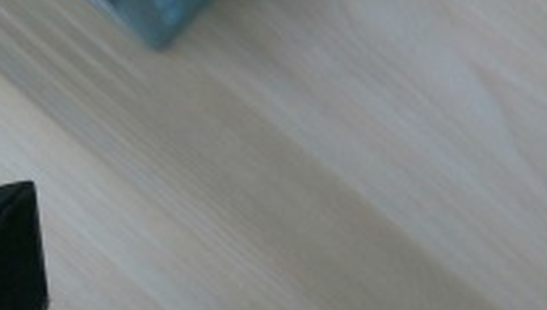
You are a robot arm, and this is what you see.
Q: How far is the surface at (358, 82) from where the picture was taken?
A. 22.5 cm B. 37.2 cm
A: A
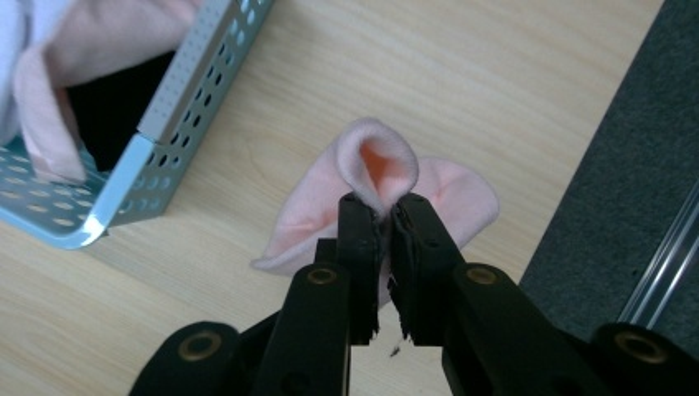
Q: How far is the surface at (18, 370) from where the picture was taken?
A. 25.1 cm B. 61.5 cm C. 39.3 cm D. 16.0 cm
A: A
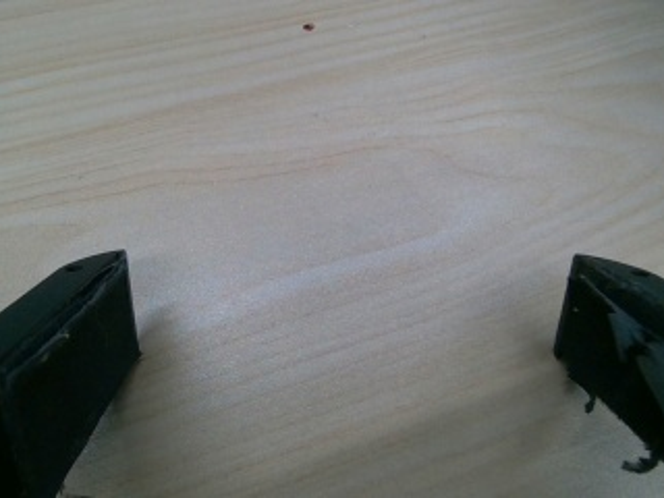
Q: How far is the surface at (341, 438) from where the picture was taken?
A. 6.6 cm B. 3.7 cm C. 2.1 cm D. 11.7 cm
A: D
